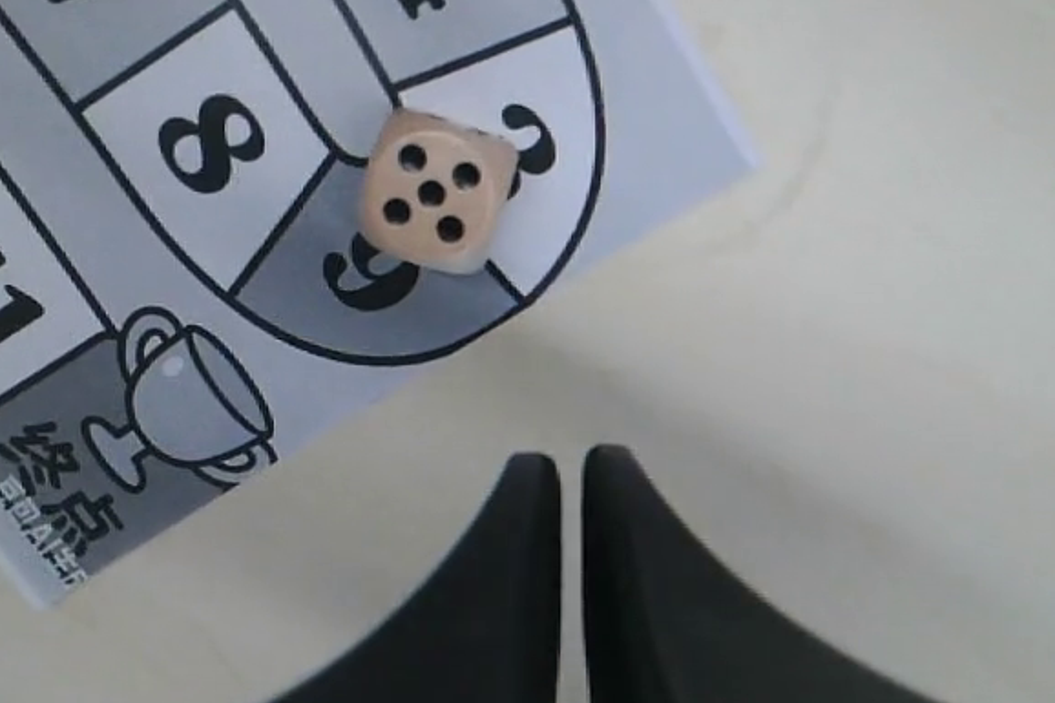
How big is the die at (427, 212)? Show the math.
Real span ≈ 3.0 cm
Edges: (412, 261), (456, 124)
Apparent span = √((456 − 412)² + (261 − 124)²) = 144 px
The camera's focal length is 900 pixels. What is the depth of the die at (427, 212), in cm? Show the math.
Distance from the camera = focal length × real span / apparent span = 900 × 3.0 / 144 = 18.8 cm
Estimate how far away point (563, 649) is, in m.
0.24
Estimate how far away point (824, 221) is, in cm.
21.4
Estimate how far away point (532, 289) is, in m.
0.22
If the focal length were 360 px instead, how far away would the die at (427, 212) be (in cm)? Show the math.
Distance from the camera = focal length × real span / apparent span = 360 × 3.0 / 144 = 7.5 cm
